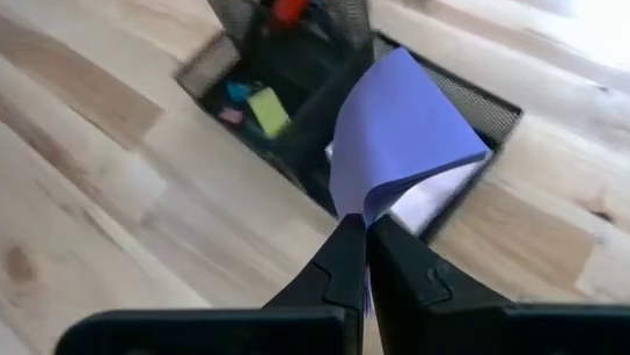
- Estimate, in the real 3D scene, the distance from the point at <36, 46> to the point at <504, 78>. A rough figure will do. Spell it out.
- Forty-three centimetres.
- Tell me if the point at <94, 253> is nearer to the camera than 13 centimetres. (Y/N)
- N.
- Please report the distance between the lens and the point at <609, 149>. A rough figure will do. Spell it out.
- Twenty-three centimetres.
- What's the depth to the point at <584, 225>? A rough figure will do. Spell it out.
- Twenty-two centimetres.
- What's the distance from my viewpoint to the point at <13, 287>? A rough figure will do. Spell it out.
- Twenty-eight centimetres.
- What's the distance to the point at <36, 46> from the camera position? A rough figure will do. Spell it out.
- Thirty-eight centimetres.
- distance camera the point at <504, 78>
A rough figure will do. Spell it out.
- Twenty-seven centimetres.
